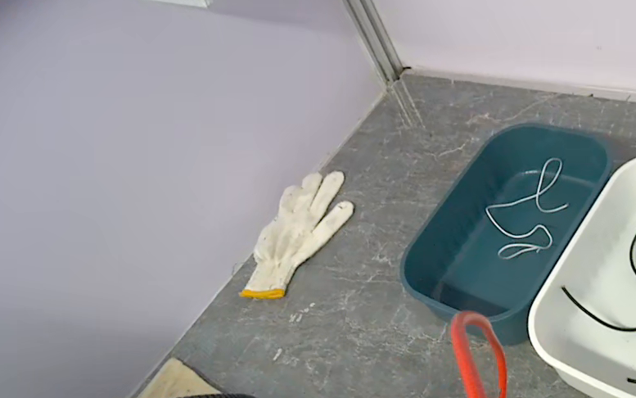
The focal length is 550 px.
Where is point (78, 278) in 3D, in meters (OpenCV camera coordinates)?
(-0.271, 0.098, 0.787)

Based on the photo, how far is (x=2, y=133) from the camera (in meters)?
0.730

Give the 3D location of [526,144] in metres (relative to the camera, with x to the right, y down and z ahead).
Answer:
(0.244, -0.064, 0.627)

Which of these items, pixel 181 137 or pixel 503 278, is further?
pixel 181 137

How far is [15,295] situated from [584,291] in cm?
63.6

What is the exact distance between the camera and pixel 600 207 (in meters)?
0.490

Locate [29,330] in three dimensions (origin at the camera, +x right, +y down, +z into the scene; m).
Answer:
(-0.316, 0.151, 0.768)

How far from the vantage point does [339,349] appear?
2.102 feet

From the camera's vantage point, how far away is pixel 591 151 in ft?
1.829

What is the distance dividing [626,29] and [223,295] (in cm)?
62.2

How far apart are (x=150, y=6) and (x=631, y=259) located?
2.080ft

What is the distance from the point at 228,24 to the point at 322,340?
0.433 m

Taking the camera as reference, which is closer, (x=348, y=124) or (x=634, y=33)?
(x=634, y=33)

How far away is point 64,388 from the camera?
0.799 m

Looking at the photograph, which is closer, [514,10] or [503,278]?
[503,278]

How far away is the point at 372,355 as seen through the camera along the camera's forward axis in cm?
60.7

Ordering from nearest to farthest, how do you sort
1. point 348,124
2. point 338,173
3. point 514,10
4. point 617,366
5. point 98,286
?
1. point 617,366
2. point 514,10
3. point 98,286
4. point 338,173
5. point 348,124

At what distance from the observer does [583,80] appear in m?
0.729

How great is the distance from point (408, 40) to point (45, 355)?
2.151 feet

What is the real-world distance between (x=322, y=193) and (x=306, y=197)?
0.086 ft

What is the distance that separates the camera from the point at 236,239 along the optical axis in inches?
35.25

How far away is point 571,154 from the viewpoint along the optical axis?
58.8cm

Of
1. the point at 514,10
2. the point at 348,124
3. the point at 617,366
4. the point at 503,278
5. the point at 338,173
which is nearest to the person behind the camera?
the point at 617,366
